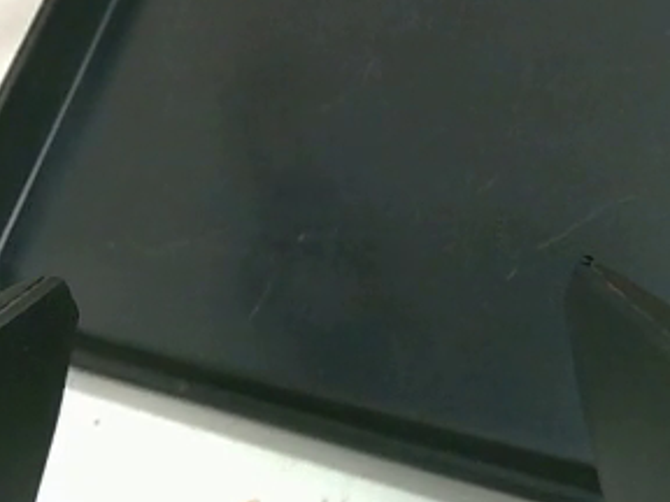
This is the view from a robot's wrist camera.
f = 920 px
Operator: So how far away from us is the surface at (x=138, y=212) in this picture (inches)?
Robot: 14
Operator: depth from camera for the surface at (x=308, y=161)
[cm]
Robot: 33
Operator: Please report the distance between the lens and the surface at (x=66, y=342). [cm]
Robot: 15
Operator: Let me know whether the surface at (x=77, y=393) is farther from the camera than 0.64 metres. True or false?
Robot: false
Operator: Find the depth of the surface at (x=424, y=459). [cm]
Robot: 26
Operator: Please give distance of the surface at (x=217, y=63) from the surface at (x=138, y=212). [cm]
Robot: 7
